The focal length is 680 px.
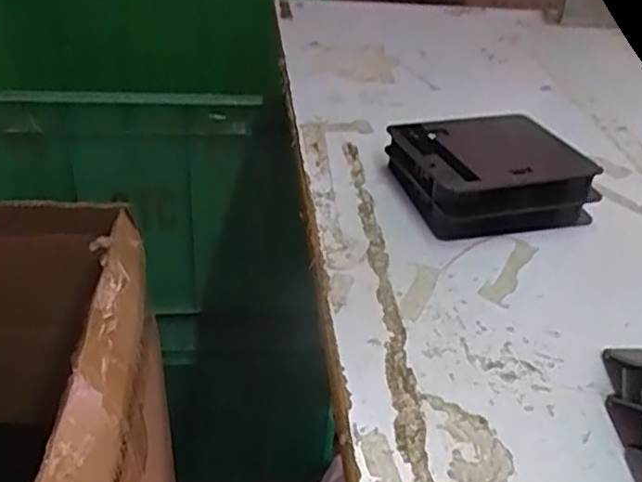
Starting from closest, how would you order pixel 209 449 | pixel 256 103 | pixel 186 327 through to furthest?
pixel 256 103 < pixel 186 327 < pixel 209 449

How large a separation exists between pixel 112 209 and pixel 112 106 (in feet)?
0.373

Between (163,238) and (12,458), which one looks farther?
(12,458)

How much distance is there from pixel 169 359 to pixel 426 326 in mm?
606

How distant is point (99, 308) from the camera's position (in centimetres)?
61.8

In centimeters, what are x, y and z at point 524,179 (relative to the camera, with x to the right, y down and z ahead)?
(14.3, -4.3, 47.9)

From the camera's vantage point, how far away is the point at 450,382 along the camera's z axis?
38.3 cm

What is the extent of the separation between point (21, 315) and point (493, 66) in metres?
0.649

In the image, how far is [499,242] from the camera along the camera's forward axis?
1.601ft

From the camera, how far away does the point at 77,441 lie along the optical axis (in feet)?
1.743

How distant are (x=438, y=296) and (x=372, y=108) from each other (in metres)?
0.254

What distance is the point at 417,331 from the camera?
412 millimetres

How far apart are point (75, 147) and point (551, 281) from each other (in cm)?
57.4

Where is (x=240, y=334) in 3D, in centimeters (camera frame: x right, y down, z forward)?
(-11.3, 13.2, 96.3)

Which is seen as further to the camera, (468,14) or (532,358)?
(468,14)

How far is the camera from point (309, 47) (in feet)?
2.335

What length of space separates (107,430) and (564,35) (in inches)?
26.39

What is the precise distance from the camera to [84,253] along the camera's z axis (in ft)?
2.608

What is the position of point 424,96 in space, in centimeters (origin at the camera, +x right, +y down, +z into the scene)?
(10.0, -14.0, 65.8)

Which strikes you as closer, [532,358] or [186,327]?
[532,358]

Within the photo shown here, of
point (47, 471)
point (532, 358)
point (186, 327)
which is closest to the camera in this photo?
point (532, 358)

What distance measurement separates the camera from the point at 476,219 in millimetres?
478

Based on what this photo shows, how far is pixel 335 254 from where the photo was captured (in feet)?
1.509
